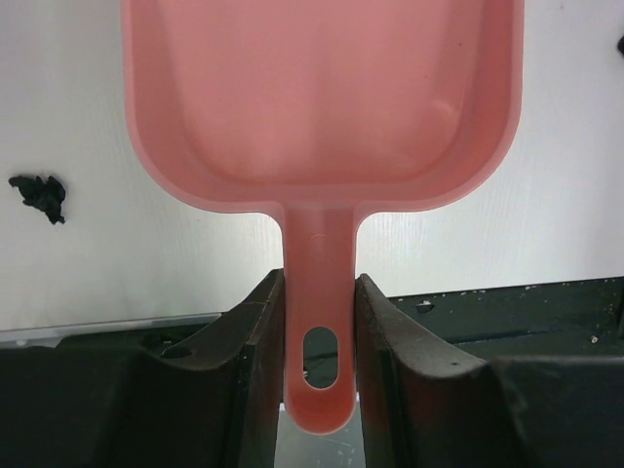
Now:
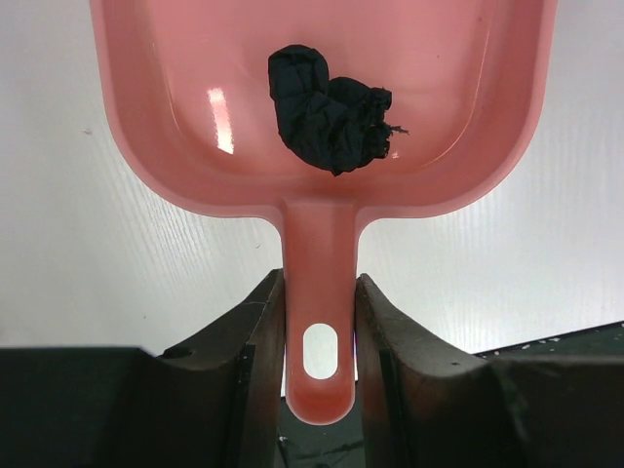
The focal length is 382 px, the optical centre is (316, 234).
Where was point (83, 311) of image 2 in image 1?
[151, 207]
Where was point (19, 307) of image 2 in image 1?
[99, 194]
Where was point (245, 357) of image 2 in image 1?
on the gripper
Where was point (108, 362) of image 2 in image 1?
on the gripper
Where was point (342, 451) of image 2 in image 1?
[320, 359]
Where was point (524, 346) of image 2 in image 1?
[462, 293]
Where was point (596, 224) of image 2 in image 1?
[520, 211]
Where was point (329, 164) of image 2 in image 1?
moved
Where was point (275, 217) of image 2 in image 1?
moved
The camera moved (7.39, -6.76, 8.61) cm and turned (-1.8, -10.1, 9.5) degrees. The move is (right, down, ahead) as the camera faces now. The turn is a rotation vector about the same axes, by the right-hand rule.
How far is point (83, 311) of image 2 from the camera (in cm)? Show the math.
Same point in image 1: (151, 207)
Lens distortion: small
With the camera's turn undone = (151, 207) rotated by (1.8, 10.1, -9.5) degrees = (223, 218)
Disparity in x = 223 - 83 = 140 px
Pixels from centre = 223 - 316 = -93 px
Depth = (focal length * move right - pixels from centre * move ahead) / disparity = (382 * 7.39 - (-93) * 8.61) / 140 = (2822.98 - (-800.73)) / 140 = 3623.71 / 140 = 25.9 cm
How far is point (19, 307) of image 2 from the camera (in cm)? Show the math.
Same point in image 1: (99, 194)
Lens distortion: small
With the camera's turn undone = (99, 194) rotated by (1.8, 10.1, -9.5) degrees = (176, 214)
Disparity in x = 176 - 19 = 157 px
Pixels from centre = 176 - 316 = -140 px
Depth = (focal length * move right - pixels from centre * move ahead) / disparity = (382 * 7.39 - (-140) * 8.61) / 157 = (2822.98 - (-1205.4)) / 157 = 4028.38 / 157 = 25.7 cm
